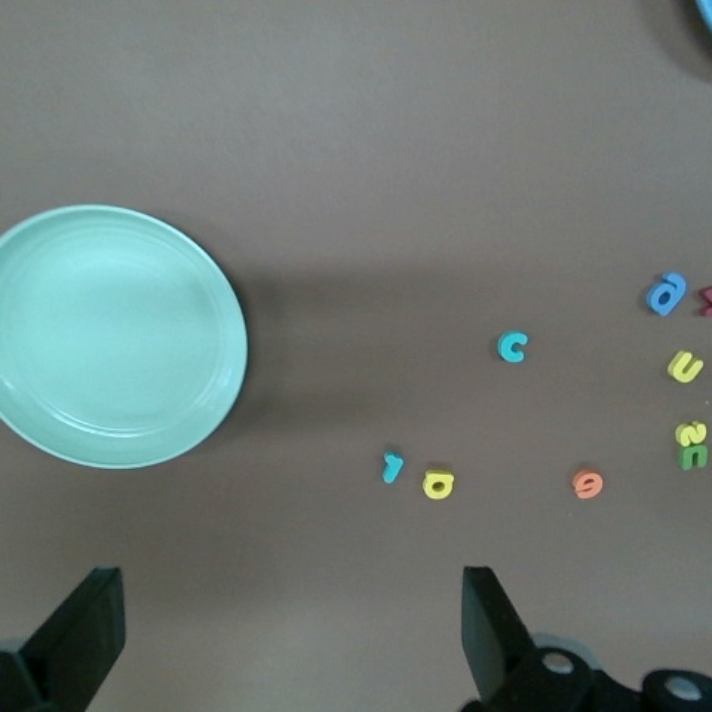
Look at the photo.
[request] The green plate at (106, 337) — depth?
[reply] about 43.2 centimeters
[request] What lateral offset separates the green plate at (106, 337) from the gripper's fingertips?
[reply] 16.0 centimeters to the left
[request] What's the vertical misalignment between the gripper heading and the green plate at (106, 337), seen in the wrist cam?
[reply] 5.7 centimeters up
